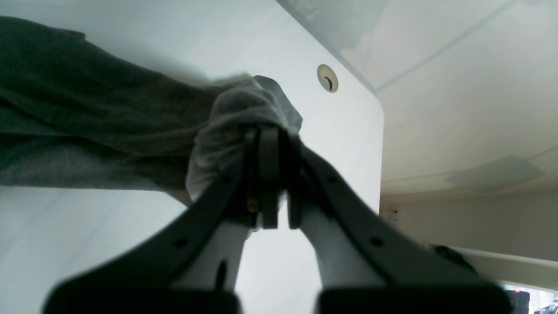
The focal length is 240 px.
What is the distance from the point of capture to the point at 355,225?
0.063 m

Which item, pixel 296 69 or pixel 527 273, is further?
pixel 527 273

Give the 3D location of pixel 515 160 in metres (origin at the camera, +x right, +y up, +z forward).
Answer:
(0.863, -0.011, 0.861)

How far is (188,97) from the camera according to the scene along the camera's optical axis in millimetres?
266

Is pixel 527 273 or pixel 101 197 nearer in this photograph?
pixel 101 197

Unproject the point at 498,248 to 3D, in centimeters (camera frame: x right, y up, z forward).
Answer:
(99.6, -41.6, 107.1)

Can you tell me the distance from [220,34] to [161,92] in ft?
0.546

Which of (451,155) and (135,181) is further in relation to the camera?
(451,155)

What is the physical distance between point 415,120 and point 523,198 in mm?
741

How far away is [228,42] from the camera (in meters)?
0.370

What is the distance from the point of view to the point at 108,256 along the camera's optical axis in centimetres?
22.9

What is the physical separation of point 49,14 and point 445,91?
2.727 feet

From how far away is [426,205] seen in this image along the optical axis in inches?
53.24

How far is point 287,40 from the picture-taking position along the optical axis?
1.494ft

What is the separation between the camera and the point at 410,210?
1.409 metres

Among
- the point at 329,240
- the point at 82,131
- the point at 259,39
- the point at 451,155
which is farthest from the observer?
the point at 451,155

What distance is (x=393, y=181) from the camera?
1.222 meters

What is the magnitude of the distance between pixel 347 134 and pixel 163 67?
363mm

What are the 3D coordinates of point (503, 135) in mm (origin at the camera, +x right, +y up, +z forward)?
(734, 70, 771)

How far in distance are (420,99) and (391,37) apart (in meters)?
0.244

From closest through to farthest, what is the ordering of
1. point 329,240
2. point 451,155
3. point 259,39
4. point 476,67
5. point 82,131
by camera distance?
point 329,240 < point 82,131 < point 259,39 < point 476,67 < point 451,155

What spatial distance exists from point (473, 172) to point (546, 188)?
0.991ft

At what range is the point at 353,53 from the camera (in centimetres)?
63.8
